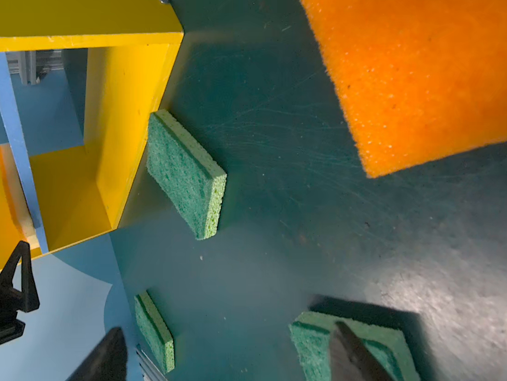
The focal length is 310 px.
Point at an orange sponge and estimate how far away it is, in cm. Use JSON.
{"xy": [462, 60], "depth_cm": 9.8}
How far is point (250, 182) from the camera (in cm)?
23.6
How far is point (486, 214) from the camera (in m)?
0.12
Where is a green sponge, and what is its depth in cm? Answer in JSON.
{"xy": [186, 171], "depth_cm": 27.8}
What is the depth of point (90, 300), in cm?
78.2
